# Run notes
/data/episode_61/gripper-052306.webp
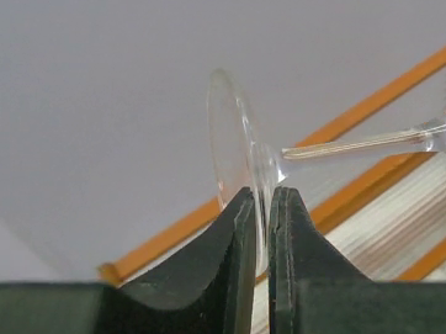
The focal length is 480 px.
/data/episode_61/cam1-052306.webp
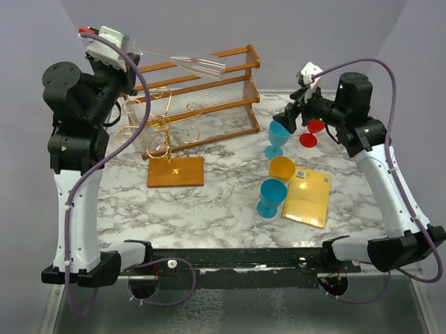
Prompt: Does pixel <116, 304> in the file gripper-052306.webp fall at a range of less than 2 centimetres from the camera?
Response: no

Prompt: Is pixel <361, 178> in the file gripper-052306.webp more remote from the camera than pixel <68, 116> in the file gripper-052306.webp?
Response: no

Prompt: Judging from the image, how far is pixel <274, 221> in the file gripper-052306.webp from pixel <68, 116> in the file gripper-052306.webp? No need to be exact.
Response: roughly 57 centimetres

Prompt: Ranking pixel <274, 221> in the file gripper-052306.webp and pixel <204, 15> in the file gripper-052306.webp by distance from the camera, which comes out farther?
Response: pixel <204, 15> in the file gripper-052306.webp

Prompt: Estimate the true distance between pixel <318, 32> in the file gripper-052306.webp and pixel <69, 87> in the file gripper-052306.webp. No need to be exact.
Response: roughly 32 centimetres

